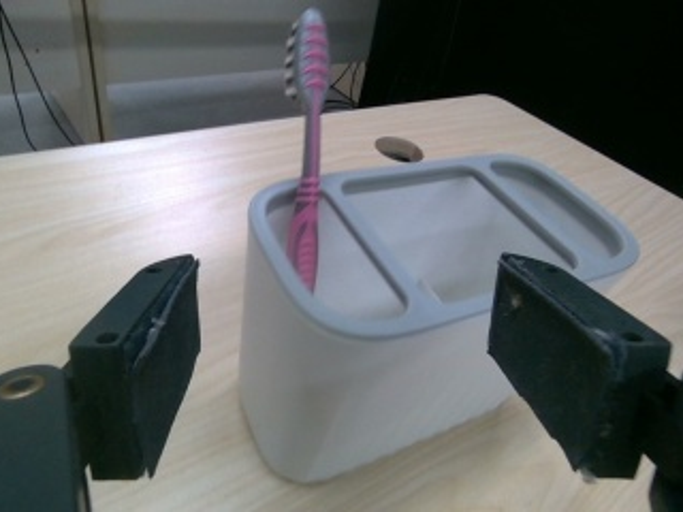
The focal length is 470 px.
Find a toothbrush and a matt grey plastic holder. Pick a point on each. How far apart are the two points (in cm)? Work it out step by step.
Toothbrush: at (308, 41), depth ≈ 16.0 cm
Matt grey plastic holder: at (372, 372), depth ≈ 14.1 cm
Offset in the image plane ≈ 11.1 cm
Depth offset = 16.0 − 14.1 = 1.9 cm
Total distance = √(offset in the image plane² + depth offset²) = √(11.1² + 1.9²) = 11.3 cm
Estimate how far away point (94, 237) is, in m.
0.29
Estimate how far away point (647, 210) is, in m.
0.45
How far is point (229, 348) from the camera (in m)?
0.25
